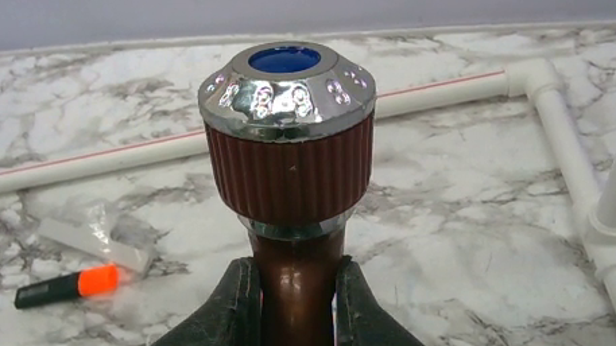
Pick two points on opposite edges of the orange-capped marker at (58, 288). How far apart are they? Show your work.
Real size ≈ 10.8 cm
Opposite edges: (15, 298), (118, 276)
Size in pixels = sqrt((118 - 15)^2 + (298 - 276)^2) = 105 px
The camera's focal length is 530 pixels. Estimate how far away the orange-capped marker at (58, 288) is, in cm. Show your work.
Distance = focal length * real size / size in pixels = 530 * 10.8 / 105 = 54.5 cm
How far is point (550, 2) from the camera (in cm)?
57.9
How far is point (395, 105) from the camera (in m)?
0.551
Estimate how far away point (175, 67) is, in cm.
68.5
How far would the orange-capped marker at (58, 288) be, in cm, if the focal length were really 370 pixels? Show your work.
Distance = focal length * real size / size in pixels = 370 * 10.8 / 105 = 38.1 cm
